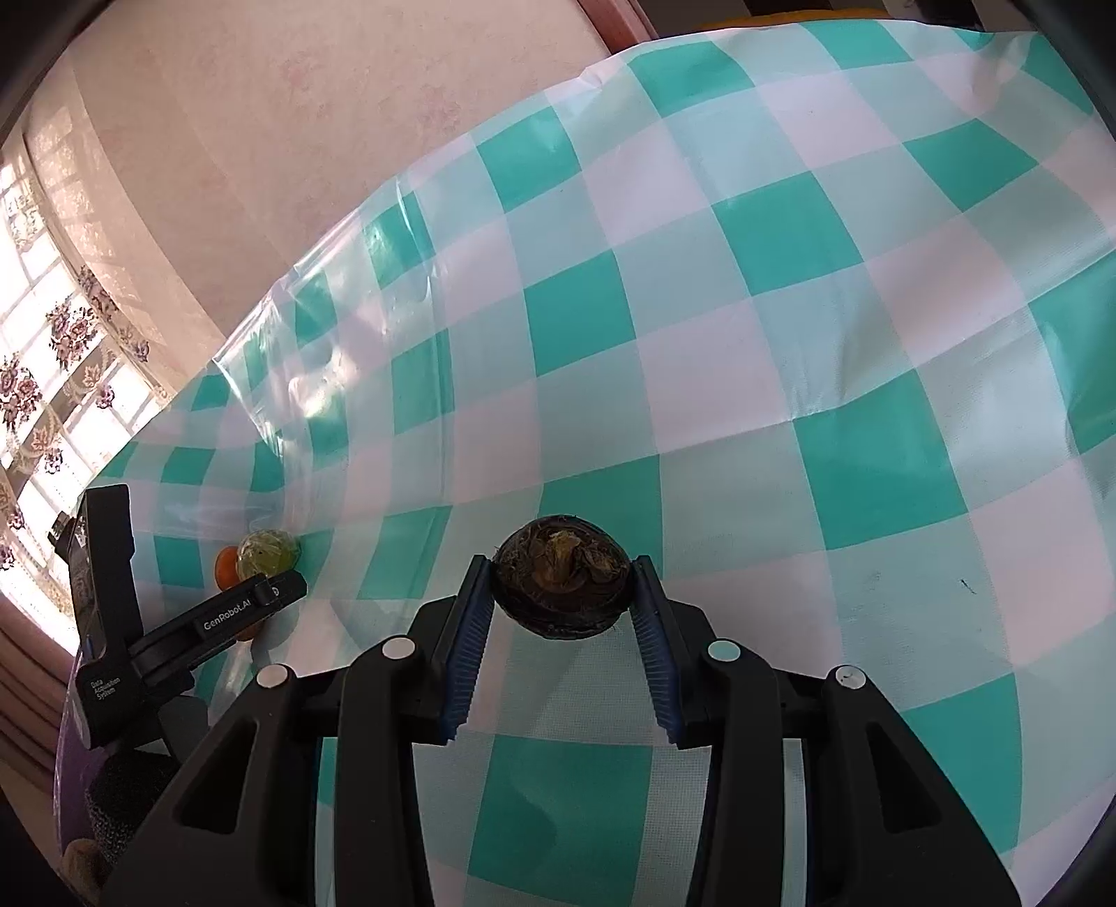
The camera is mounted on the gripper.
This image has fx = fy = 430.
(1) Always grabbing the leftmost remaining item in view, which of the plastic-wrapped yellow-green fruit at (269, 552) or the dark brown wrinkled fruit at (559, 574) gets picked second?
Solution: the dark brown wrinkled fruit
(2) If someone looked at this image through the back of the sheet, on which side of the dark brown wrinkled fruit at (559, 574) would they see the plastic-wrapped yellow-green fruit at (269, 552), right or left?
Solution: right
(3) Does reaching the plastic-wrapped yellow-green fruit at (269, 552) with the camera take a longer move than reaching the dark brown wrinkled fruit at (559, 574)?
Solution: yes
